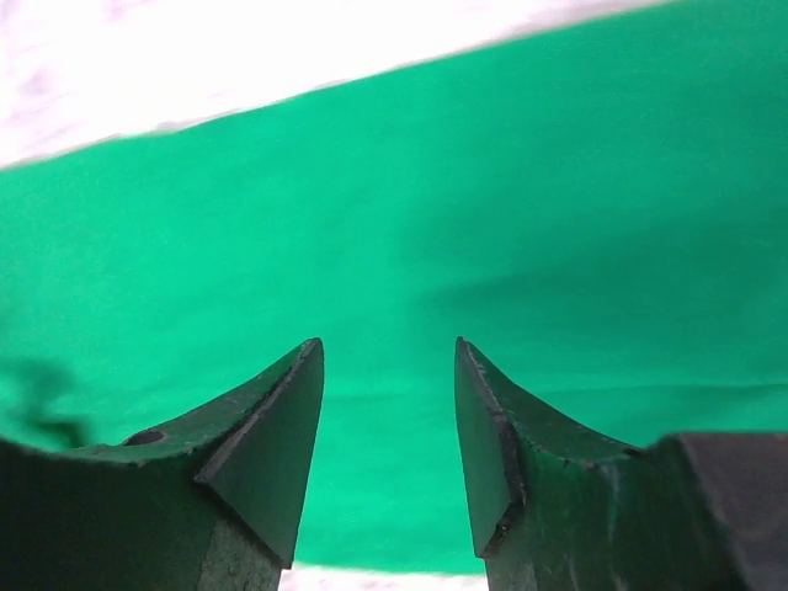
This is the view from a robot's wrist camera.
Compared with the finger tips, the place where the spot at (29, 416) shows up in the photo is lower.
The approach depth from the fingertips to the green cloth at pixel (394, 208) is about 68 millimetres.
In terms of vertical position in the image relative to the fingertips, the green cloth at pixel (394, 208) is further up.
